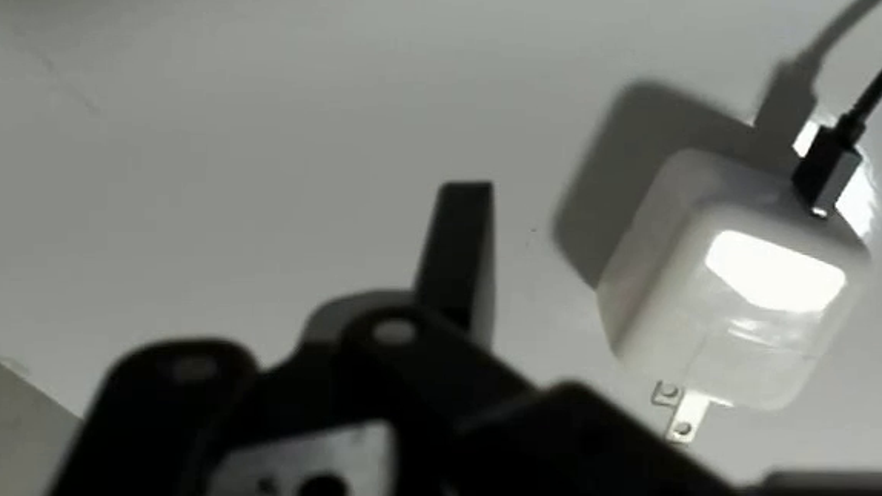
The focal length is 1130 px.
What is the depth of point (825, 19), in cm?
24.5
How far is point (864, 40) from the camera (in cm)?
24.8
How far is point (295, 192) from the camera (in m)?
0.244
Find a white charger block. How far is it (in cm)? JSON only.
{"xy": [732, 283], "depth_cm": 22.9}
